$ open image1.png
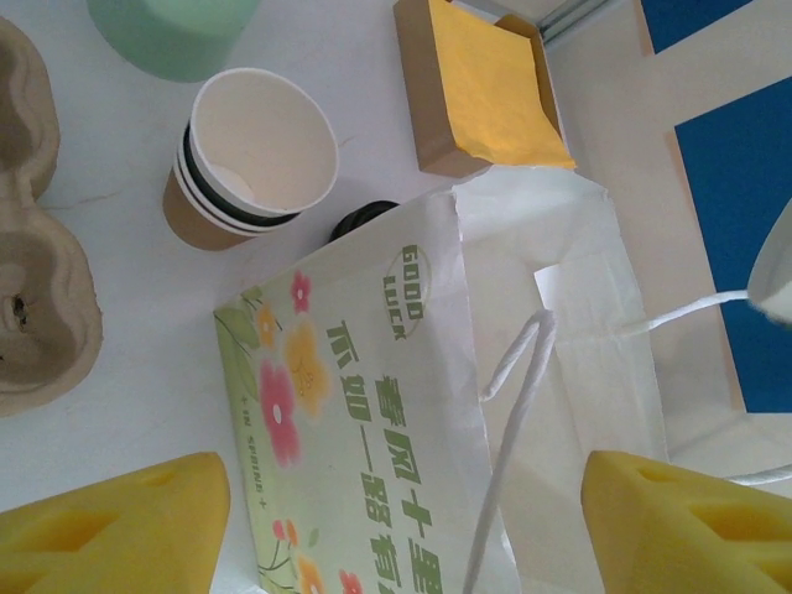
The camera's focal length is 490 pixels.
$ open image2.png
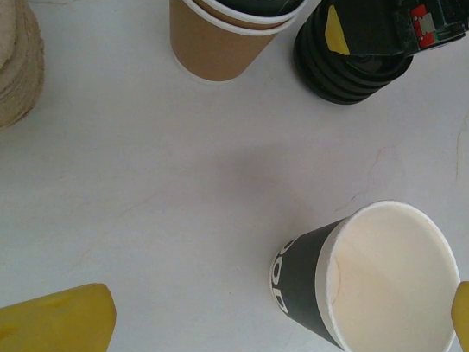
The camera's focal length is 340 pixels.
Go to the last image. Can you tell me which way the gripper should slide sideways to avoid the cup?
left
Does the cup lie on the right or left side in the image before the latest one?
left
